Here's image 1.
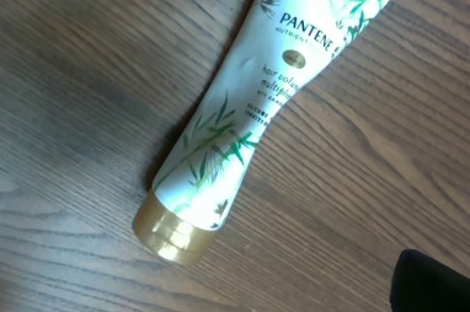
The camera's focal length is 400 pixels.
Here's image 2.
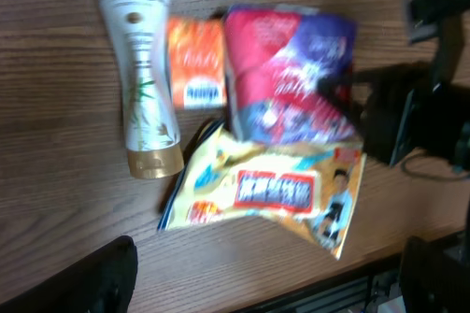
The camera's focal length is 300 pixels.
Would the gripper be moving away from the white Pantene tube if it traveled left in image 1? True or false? True
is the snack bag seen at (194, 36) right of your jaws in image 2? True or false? False
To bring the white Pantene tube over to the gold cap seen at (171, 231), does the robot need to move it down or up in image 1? Down
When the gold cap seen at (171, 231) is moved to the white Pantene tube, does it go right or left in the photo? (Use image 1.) Right
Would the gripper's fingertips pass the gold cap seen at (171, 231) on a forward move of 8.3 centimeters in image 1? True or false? False
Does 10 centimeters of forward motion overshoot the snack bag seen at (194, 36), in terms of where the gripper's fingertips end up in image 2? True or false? False
